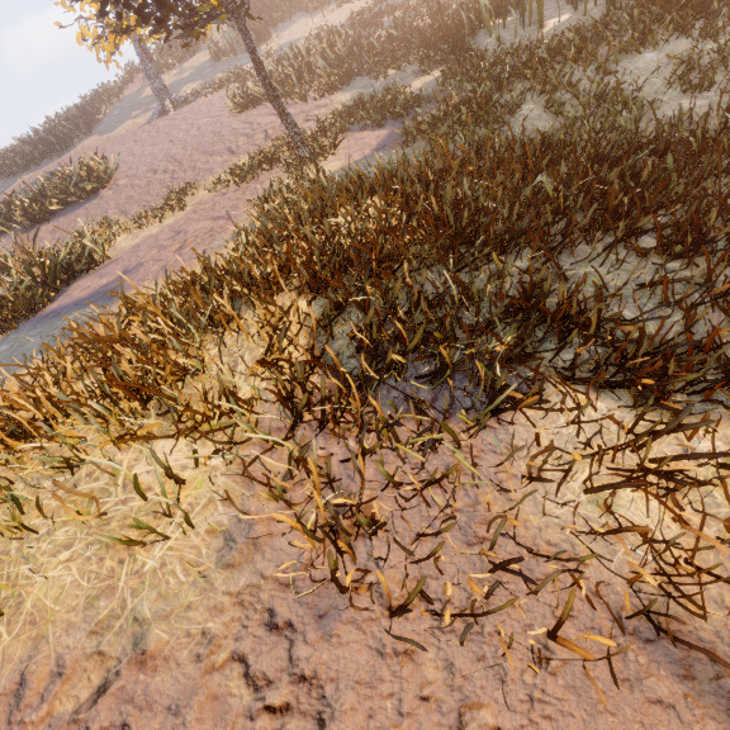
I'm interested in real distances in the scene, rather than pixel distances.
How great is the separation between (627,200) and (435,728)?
4.29m

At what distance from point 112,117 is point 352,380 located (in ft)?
108

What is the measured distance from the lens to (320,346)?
3349 mm

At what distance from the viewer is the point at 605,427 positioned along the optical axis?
2.50m

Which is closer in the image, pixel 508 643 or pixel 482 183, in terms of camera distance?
pixel 508 643

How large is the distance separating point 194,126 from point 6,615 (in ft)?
61.3

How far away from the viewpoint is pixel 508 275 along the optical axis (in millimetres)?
3471

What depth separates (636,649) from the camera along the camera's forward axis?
5.94 feet

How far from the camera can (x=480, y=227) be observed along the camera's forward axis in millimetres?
3703

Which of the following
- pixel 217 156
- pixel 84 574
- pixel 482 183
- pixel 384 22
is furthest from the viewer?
pixel 384 22

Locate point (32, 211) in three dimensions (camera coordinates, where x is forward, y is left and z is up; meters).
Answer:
(13.44, 10.64, 4.90)

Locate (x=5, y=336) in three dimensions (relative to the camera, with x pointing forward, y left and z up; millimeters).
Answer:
(7206, 6219, 476)

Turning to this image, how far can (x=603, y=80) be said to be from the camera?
6.22 m

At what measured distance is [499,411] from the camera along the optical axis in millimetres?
2480

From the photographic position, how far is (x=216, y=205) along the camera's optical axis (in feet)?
31.9

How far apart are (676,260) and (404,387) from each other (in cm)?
276

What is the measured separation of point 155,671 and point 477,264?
3590 mm

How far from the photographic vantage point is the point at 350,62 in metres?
12.4

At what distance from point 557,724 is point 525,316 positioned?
7.70ft

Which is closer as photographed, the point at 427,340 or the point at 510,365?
the point at 510,365

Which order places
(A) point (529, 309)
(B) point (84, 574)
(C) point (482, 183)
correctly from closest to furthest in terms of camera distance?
(B) point (84, 574) < (A) point (529, 309) < (C) point (482, 183)

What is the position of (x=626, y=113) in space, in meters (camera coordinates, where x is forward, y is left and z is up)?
(5.58, -3.58, 3.42)
